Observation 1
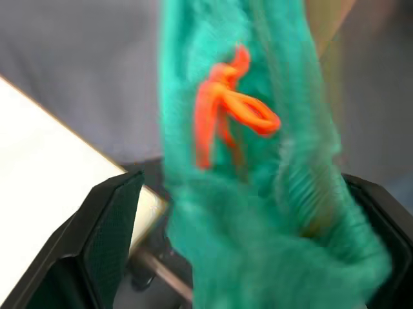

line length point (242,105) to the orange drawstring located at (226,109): 0.008m
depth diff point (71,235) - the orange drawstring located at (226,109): -0.037m
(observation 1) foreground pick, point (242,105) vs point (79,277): point (79,277)
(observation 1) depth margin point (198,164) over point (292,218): 0.025m
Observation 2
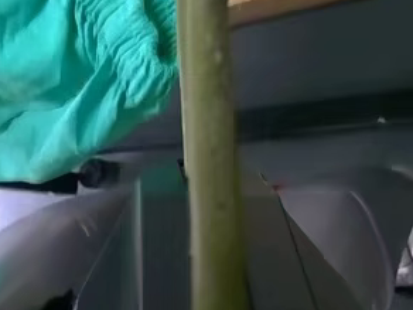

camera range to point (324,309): 0.068m
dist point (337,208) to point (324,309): 0.297m
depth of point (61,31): 0.186m
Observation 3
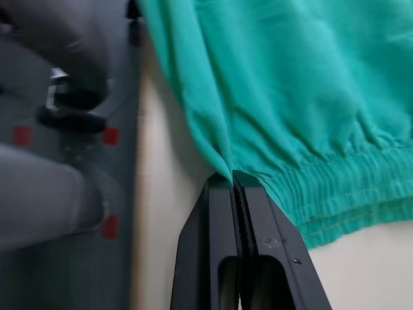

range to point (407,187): 0.110m
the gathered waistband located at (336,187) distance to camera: 0.105m
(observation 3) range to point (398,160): 0.111m
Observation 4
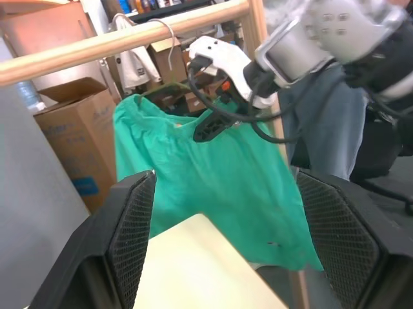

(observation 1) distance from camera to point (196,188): 0.097m
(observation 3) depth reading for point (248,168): 0.103m
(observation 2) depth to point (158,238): 0.071m
